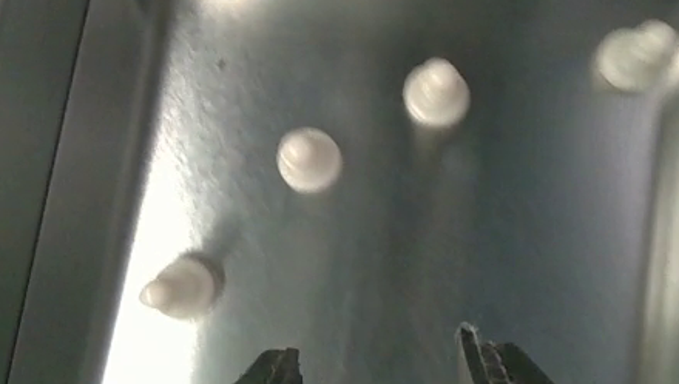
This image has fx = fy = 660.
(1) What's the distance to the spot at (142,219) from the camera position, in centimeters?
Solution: 18.0 centimeters.
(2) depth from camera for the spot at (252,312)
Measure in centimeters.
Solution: 17.5 centimeters.
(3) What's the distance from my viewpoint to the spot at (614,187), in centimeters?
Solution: 16.9 centimeters.
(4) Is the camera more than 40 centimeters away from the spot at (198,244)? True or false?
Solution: False.
